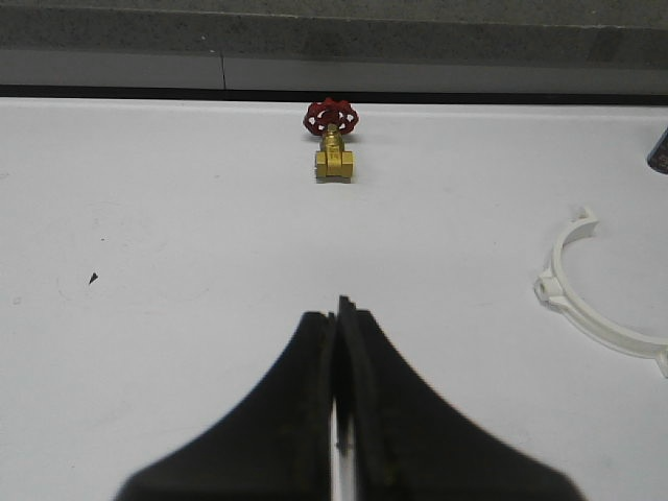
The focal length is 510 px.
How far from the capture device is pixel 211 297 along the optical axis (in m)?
0.38

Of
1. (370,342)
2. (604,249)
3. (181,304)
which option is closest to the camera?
(370,342)

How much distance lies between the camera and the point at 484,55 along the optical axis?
520 millimetres

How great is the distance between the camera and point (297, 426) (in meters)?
0.07

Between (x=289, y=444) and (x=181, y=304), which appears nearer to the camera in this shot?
(x=289, y=444)

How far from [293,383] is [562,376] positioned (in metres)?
0.33

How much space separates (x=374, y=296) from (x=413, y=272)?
4.1cm

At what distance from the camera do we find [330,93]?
0.56 meters

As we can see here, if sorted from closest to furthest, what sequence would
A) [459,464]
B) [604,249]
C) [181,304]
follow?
1. [459,464]
2. [181,304]
3. [604,249]

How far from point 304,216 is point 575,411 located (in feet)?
0.82

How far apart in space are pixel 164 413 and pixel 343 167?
0.25 m

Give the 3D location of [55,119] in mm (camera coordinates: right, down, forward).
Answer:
(-274, -106, 507)

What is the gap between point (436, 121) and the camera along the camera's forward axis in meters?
0.54

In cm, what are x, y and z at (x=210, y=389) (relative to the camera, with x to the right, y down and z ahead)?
(-8.1, 10.6, 33.5)

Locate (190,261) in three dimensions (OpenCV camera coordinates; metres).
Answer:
(-0.113, 0.027, 0.403)

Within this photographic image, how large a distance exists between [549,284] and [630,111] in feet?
1.00

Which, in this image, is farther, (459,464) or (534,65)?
(534,65)

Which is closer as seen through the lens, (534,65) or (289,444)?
(289,444)

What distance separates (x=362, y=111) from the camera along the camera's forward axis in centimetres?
55.0

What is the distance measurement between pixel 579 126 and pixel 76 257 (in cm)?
50.4

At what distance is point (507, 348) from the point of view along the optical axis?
369 millimetres

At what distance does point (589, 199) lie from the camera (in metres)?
0.48

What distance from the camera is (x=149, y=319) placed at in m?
0.37
